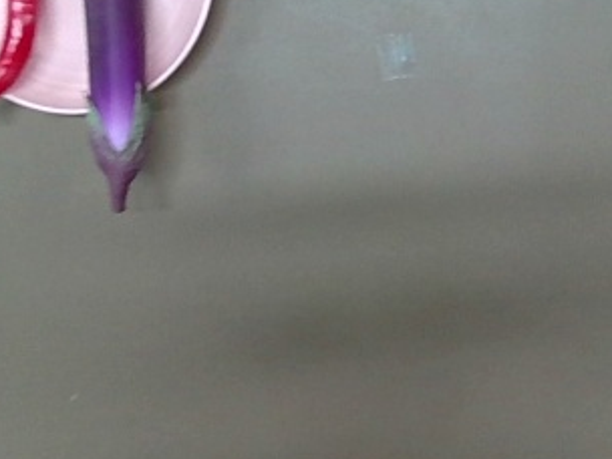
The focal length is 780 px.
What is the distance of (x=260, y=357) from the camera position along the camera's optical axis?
582 millimetres

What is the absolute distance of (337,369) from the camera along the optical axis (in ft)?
1.892

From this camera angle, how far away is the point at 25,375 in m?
0.606

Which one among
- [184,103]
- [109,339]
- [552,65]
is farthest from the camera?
[109,339]

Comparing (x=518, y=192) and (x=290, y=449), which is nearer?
(x=518, y=192)

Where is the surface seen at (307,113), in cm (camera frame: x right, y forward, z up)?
(0.2, 54.2, 8.0)

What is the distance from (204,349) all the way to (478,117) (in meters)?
0.260

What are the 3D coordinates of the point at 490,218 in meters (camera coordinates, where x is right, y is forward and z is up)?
(0.130, 0.542, 0.008)

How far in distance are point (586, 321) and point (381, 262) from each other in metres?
0.154

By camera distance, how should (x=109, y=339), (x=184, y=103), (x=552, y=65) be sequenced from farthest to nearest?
(x=109, y=339) → (x=184, y=103) → (x=552, y=65)

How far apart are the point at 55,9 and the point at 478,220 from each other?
0.324 metres

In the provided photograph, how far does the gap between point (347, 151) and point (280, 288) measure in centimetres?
11.1

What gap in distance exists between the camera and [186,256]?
57.2cm

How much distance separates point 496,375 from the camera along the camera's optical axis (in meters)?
0.564

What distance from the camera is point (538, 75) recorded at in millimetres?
518

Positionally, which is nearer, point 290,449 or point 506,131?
point 506,131

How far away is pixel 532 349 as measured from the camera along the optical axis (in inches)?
21.94

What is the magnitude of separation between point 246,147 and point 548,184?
212mm

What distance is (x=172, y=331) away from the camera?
1.920 feet

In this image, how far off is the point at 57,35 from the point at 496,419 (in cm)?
41.5

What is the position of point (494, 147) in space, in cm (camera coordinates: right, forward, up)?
(13.1, 53.1, 5.6)

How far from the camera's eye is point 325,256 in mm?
561

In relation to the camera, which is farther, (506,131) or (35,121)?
(35,121)
